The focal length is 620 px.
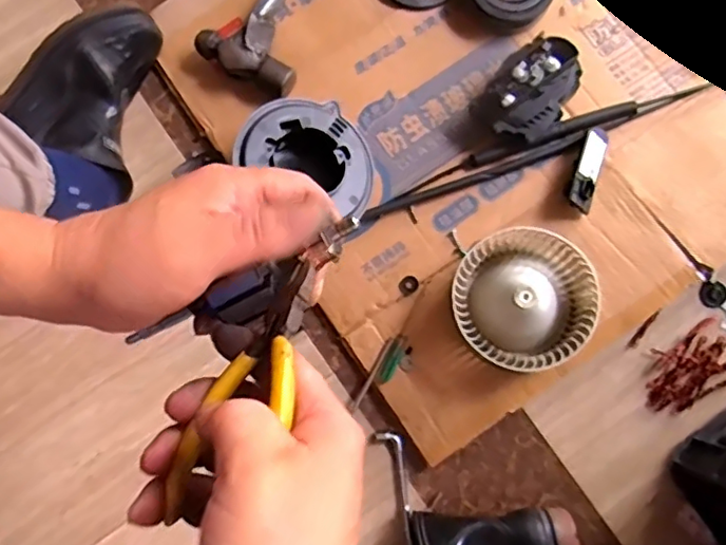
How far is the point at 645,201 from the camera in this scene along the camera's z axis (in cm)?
70.2

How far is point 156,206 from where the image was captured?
0.844 ft

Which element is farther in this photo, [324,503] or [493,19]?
[493,19]

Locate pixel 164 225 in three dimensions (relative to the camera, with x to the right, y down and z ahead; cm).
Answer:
(-8.0, -1.9, 25.0)

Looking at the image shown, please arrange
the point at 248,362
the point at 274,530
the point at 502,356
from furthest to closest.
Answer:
the point at 502,356 → the point at 248,362 → the point at 274,530

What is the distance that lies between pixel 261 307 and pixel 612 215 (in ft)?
1.740

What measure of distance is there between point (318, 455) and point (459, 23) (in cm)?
66.2

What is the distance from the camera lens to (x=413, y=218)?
71.8 cm

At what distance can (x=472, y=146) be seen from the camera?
716 millimetres

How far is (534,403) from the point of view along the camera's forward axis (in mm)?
704

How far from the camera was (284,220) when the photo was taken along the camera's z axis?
25.3 centimetres

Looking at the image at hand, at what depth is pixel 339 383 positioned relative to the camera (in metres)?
0.710

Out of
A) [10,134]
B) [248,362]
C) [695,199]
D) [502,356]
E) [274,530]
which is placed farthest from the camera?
[695,199]

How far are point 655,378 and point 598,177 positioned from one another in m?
0.237

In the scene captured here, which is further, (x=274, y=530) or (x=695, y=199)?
(x=695, y=199)

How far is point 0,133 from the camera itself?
19.16 inches

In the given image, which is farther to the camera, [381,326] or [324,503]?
[381,326]

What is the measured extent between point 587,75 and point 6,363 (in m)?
0.770

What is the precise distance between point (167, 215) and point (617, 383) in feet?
1.965

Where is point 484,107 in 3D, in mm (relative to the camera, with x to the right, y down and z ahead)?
(138, -187, 700)

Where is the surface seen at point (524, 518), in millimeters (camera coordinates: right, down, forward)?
(168, 255, 642)

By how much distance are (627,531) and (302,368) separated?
58.4 cm

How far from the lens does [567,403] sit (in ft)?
2.305
